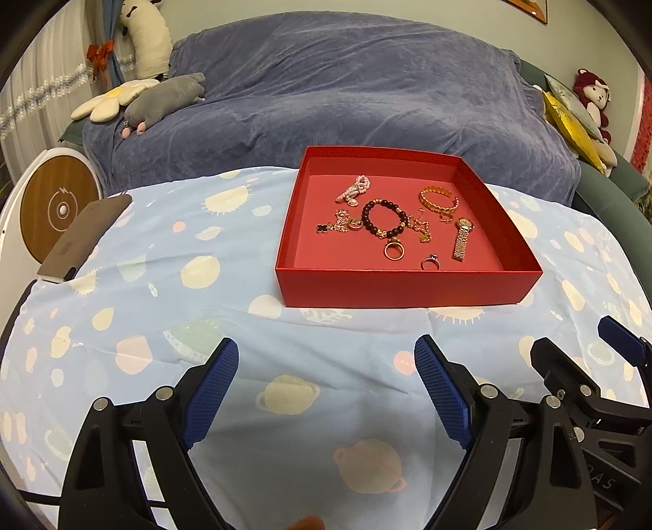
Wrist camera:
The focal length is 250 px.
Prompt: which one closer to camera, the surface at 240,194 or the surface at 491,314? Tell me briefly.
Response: It's the surface at 491,314.

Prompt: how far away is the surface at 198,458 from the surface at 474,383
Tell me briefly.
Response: About 7.0 inches apart.

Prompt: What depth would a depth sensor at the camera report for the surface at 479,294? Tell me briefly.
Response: 7.7 inches.

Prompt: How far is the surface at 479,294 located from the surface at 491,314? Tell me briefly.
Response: 1.2 inches

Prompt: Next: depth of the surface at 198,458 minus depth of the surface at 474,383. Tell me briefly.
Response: Roughly 2.2 inches farther from the camera.

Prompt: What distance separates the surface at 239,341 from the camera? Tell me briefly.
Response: Close to 7.2 inches.

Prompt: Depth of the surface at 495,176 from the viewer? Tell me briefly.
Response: Maybe 28.2 inches.

